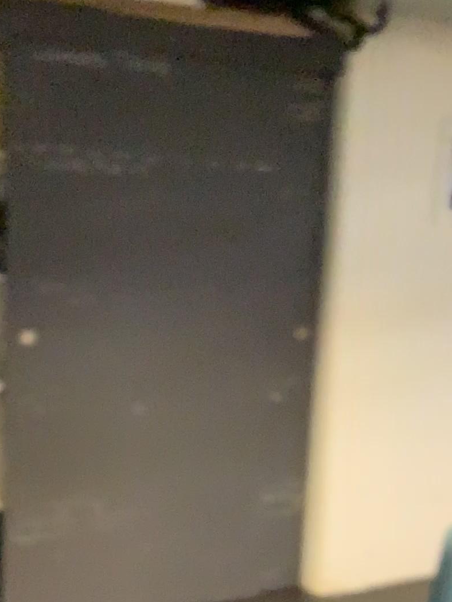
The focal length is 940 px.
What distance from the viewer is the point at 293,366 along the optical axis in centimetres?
364

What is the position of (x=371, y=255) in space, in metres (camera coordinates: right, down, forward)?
(0.57, -0.18, 3.70)

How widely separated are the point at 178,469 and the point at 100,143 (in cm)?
120

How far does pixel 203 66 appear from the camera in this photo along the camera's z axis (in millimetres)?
3314

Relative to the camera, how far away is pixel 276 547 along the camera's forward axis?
3.70m

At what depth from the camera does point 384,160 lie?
368 centimetres

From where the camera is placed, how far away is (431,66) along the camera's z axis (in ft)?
12.3

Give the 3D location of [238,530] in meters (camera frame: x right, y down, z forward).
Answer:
(0.05, 0.89, 3.58)

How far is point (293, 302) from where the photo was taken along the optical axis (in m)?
3.61

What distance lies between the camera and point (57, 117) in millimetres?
3092

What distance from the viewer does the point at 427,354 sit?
3886mm

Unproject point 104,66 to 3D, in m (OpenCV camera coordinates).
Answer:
(-0.40, -0.77, 3.15)

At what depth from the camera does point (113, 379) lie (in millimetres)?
3269
